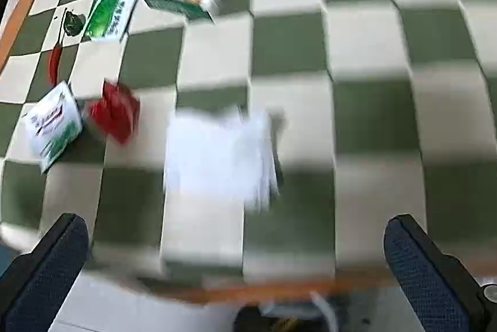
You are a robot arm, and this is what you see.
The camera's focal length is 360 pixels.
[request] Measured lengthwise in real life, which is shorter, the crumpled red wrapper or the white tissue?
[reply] crumpled red wrapper
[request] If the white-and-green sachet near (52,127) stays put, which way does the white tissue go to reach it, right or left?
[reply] left
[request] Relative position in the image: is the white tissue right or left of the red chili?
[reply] right
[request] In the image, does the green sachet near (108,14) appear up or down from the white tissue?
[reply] up
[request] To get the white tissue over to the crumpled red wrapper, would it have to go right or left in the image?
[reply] left
